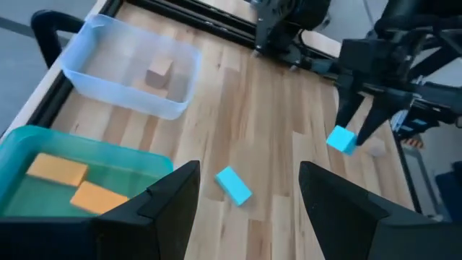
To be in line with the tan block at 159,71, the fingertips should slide 5.3 in left.
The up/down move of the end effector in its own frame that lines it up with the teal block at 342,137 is 2.6 in down.
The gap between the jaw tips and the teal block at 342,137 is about 10.7 in.
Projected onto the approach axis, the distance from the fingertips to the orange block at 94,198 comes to 5.7 in.
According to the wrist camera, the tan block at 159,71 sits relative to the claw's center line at 0.7 in up.
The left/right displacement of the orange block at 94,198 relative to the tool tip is 7.2 in left.
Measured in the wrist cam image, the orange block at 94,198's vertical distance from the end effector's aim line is 4.7 in down.
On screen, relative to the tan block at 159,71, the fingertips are lower.
